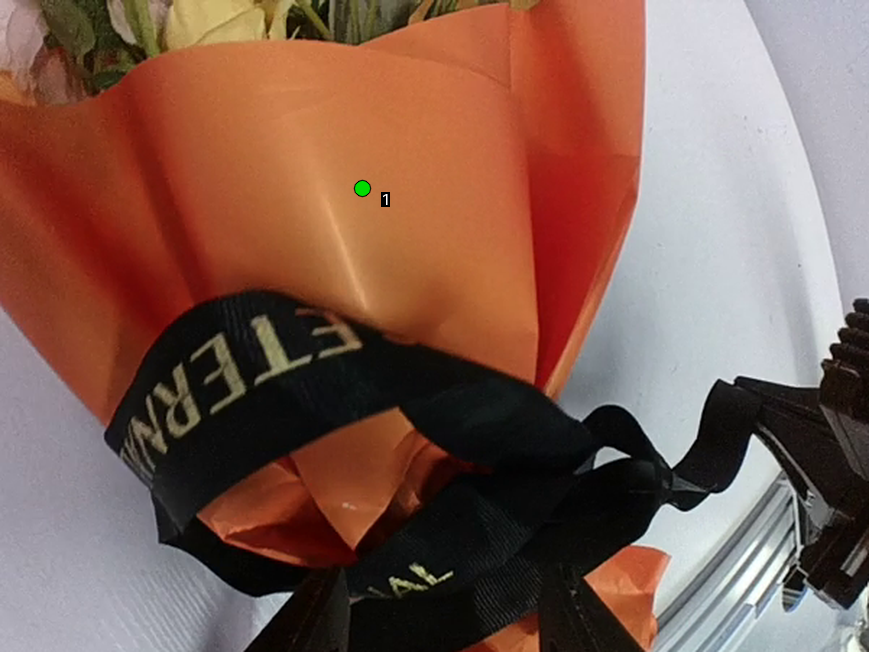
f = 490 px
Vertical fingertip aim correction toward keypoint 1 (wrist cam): up
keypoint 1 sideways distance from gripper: left by 17 millimetres
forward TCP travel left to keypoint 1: 28 millimetres
